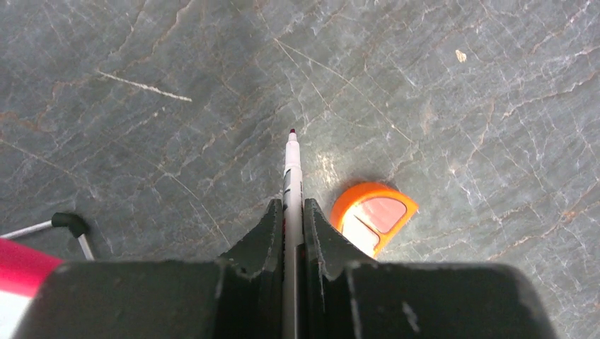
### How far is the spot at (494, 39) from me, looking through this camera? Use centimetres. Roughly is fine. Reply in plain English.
The estimated depth of the spot at (494, 39) from the camera is 22 cm.

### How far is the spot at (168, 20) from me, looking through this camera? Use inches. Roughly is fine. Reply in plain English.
Along the camera's viewing axis, the spot at (168, 20) is 8 in out.

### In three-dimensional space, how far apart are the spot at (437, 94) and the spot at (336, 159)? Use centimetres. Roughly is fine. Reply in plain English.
The estimated distance from the spot at (336, 159) to the spot at (437, 94) is 9 cm.

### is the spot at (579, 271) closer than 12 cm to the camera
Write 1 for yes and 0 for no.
0

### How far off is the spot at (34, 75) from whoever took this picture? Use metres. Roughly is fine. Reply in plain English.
Along the camera's viewing axis, the spot at (34, 75) is 0.21 m out.

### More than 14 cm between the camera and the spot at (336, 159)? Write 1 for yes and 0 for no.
1

